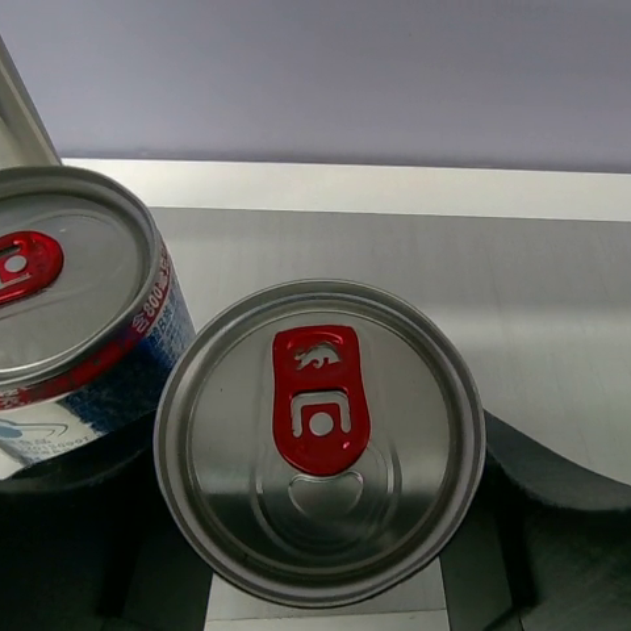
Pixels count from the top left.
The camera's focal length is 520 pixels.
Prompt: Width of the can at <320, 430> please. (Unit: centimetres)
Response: Looks like 5.2cm.

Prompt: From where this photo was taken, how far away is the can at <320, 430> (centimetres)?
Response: 8.3cm or so.

